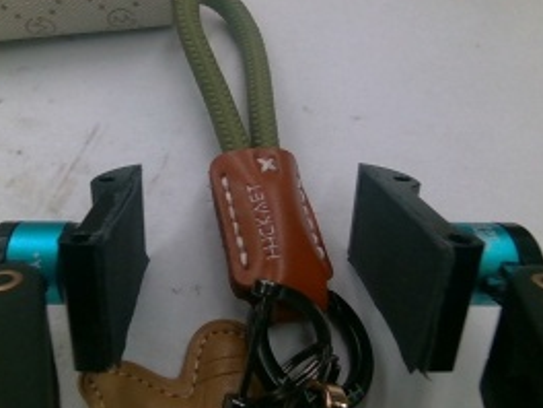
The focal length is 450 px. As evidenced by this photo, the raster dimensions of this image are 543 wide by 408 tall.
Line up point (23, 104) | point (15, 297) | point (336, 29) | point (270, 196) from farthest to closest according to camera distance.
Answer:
point (336, 29) > point (23, 104) > point (270, 196) > point (15, 297)

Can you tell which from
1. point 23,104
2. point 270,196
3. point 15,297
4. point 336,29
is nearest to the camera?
point 15,297

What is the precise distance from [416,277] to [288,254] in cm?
2.6

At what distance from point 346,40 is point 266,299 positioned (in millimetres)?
95

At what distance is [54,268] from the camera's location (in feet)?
0.229

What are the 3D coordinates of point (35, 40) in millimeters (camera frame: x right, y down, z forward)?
(-77, -54, 136)

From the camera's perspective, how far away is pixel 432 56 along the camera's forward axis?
0.145 m

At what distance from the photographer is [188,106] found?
12.9 centimetres

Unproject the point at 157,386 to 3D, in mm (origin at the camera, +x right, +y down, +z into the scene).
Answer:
(-23, 37, 89)

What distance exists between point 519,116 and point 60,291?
0.426 feet

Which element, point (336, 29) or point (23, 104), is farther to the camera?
point (336, 29)

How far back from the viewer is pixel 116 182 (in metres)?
0.085

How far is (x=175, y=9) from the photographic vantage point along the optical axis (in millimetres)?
130

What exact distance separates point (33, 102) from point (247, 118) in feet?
0.213

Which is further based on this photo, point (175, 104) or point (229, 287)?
point (175, 104)

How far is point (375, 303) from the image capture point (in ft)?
0.350

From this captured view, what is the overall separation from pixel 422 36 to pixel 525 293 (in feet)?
0.348

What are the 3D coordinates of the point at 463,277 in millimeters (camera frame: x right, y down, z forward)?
(28, 11, 71)

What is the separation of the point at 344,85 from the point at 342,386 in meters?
0.085

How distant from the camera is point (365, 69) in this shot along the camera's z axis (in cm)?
14.1

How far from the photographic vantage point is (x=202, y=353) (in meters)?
0.094

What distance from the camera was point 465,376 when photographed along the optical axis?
101 millimetres
